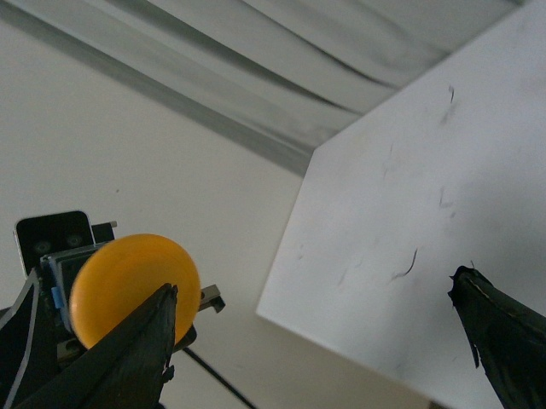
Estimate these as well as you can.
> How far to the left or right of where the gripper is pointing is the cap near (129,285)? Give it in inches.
It's 2.1 in left.
